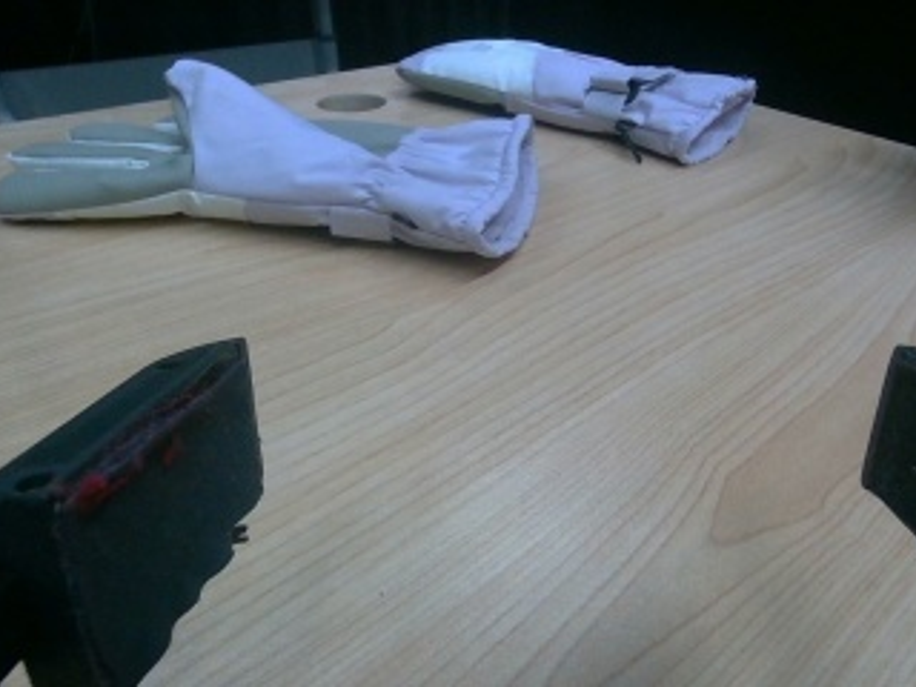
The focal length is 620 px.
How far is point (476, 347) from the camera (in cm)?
21.8
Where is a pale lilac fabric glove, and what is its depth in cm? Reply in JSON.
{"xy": [674, 110], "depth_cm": 36.3}
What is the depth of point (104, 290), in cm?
23.9
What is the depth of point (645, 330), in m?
0.230
